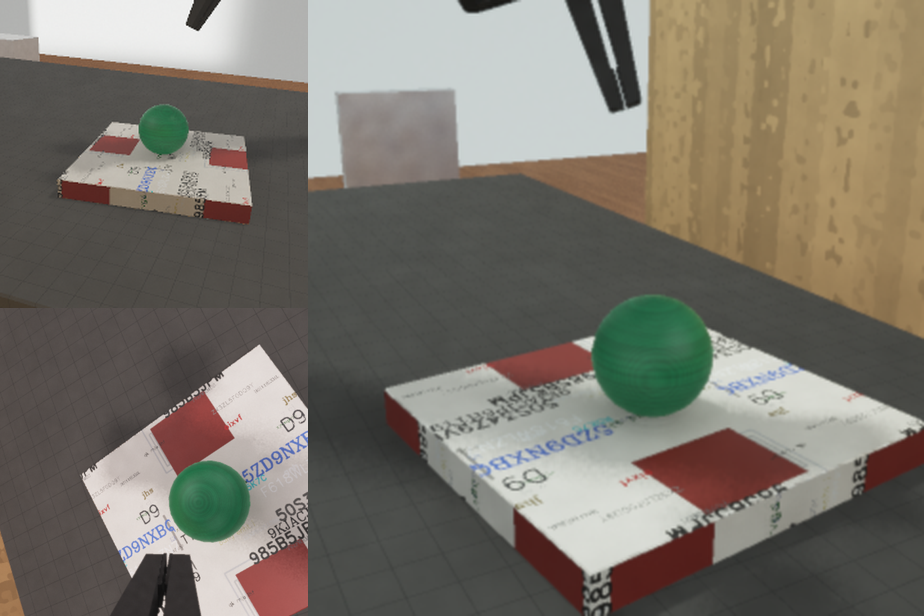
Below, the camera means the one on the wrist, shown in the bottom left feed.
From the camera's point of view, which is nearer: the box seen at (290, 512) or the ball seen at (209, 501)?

That would be the ball.

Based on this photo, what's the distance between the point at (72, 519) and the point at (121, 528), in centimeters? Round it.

Just about 8 centimeters.

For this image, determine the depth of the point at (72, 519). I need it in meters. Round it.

It's roughly 0.37 meters from the lens.

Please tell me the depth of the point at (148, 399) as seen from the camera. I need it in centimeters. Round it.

About 35 centimeters from the camera.

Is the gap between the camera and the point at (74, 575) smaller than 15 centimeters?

no

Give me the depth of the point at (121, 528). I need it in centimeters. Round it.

Roughly 32 centimeters.

